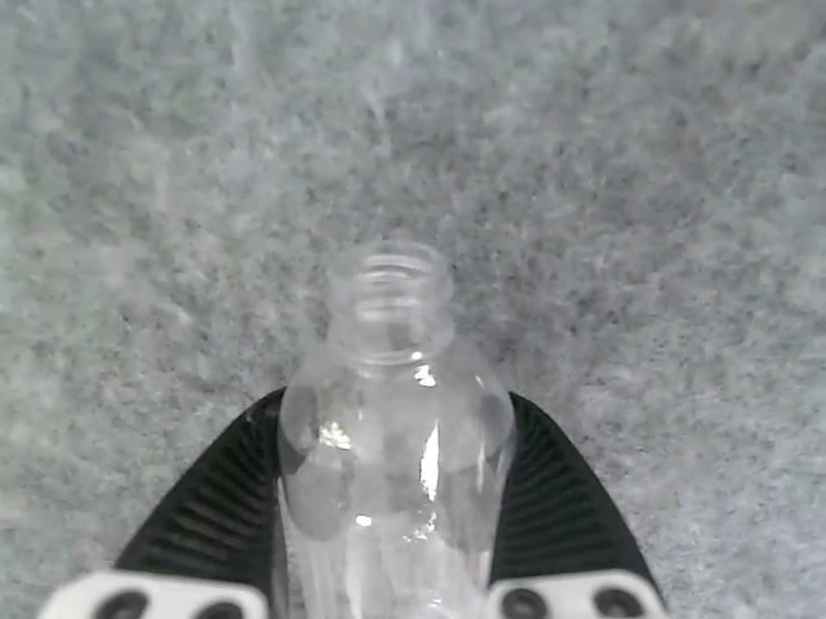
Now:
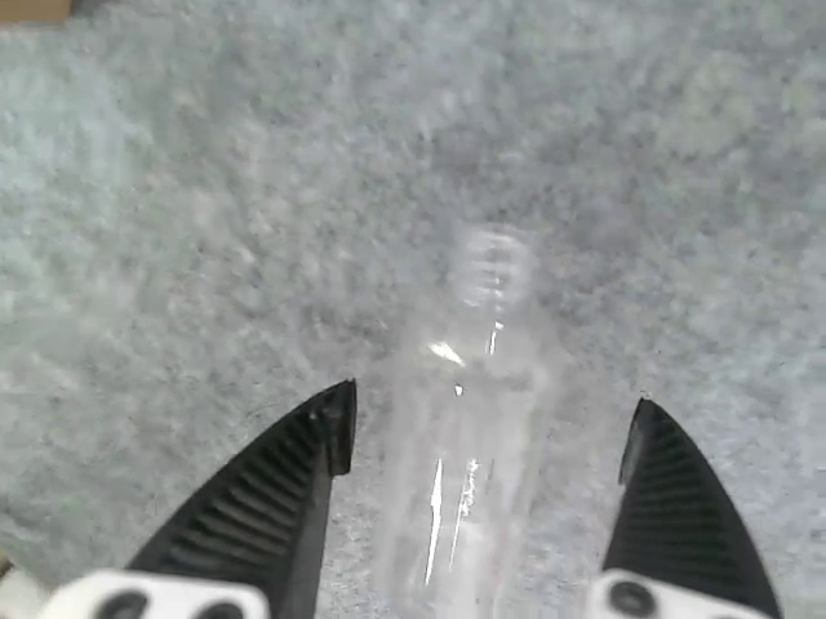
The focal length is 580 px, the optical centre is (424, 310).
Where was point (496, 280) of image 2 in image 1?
moved
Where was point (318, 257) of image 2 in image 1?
[273, 301]
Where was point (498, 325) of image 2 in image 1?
moved
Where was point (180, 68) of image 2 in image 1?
[39, 90]
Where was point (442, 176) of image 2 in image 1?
[409, 161]
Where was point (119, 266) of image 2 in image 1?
[33, 357]
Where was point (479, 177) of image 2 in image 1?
[460, 153]
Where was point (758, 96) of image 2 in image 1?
out of view
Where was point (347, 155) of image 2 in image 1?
[280, 160]
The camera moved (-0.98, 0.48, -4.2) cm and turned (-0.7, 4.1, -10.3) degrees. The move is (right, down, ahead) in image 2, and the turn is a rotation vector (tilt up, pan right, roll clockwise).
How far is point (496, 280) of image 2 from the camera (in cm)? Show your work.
Match in image 1: it moved, so can't triangulate
Depth ≈ 16.4 cm
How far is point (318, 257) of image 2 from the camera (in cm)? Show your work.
Match in image 1: (273, 301)
Lens distortion: small
With the camera's turn undone = (273, 301) rotated by (0.7, -4.1, 10.3) degrees = (233, 262)
Parallax in x = 233 - 318 = -85 px
Pixels from centre = 233 - 424 = -191 px
Depth = (focal length * move right - pixels from centre * move ahead) / parallax = (580 * (-0.98) - (-191) * (-4.2)) / (-85) = (-568.4 - 802.2) / (-85) = -1370.6 / (-85) = 16.1 cm
